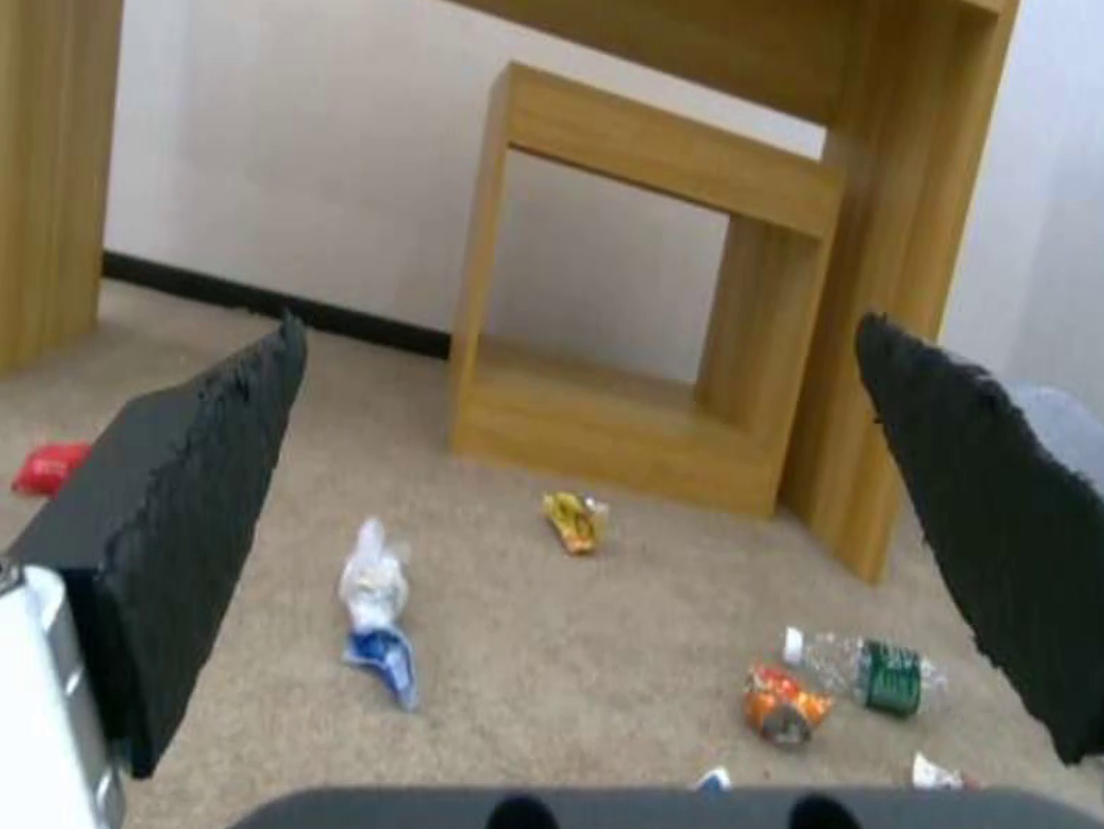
wondering how long the bottle at [889, 678] is
Report lengths in inches.
7.1 inches.
